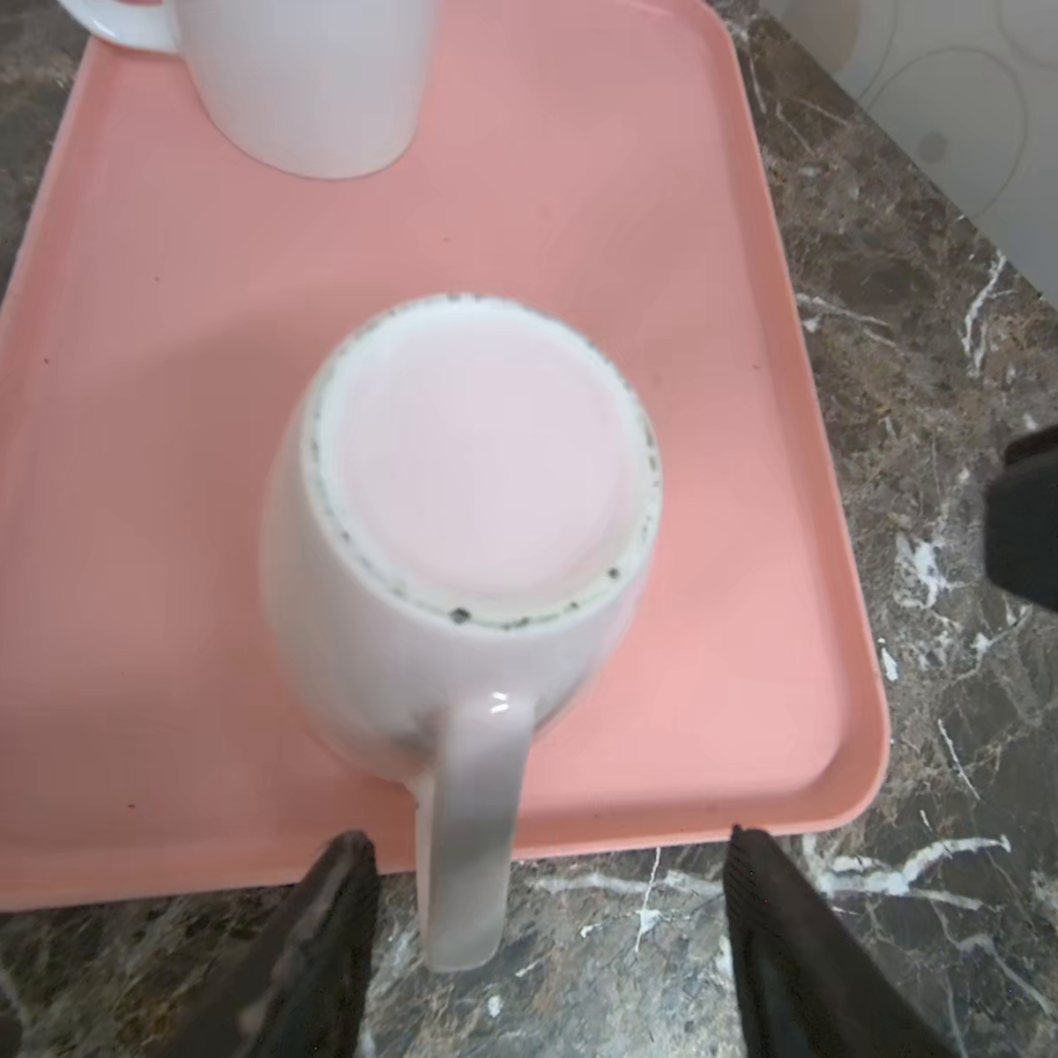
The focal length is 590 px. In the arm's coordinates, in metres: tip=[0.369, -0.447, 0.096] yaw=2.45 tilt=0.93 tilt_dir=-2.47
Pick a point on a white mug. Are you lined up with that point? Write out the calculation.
White mug: at (463, 512)
Going straight down, the gripper lands at: (535, 868)
Gap right in the image ~ -0.019 m
Gap up in the image ~ 0.042 m
Image right, in the arm's axes = (cos(yaw), sin(yaw)) = (cos(2.45), sin(2.45)) = (-0.770, 0.638)
Image up, in the arm's axes = (-sin(yaw), cos(yaw)) = (-0.638, -0.770)
Move = gap right * image right + gap up * image up = -0.019 * (-0.770, 0.638) + 0.042 * (-0.638, -0.770) = (-0.012, -0.044) m
New position = tip + move = (0.369, -0.447) + (-0.012, -0.044) = (0.357, -0.491) m
Length of the move = sqrt((-0.012)**2 + (-0.044)**2) = 0.046 m
Lined up (within 0.02 m)? 0.046 >= 0.02, so no
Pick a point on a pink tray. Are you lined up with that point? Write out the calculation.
Pink tray: at (720, 274)
Going straight down, the gripper lands at: (535, 868)
Gap right in the image ~ 0.099 m
Gap up in the image ~ 0.213 m
Image right, in the arm's axes = (cos(yaw), sin(yaw)) = (cos(2.45), sin(2.45)) = (-0.770, 0.638)
Image up, in the arm's axes = (-sin(yaw), cos(yaw)) = (-0.638, -0.770)
Move = gap right * image right + gap up * image up = 0.099 * (-0.770, 0.638) + 0.213 * (-0.638, -0.770) = (-0.212, -0.101) m
New position = tip + move = (0.369, -0.447) + (-0.212, -0.101) = (0.157, -0.548) m
Length of the move = sqrt((-0.212)**2 + (-0.101)**2) = 0.235 m
Lined up (within 0.02 m)? 0.235 >= 0.02, so no
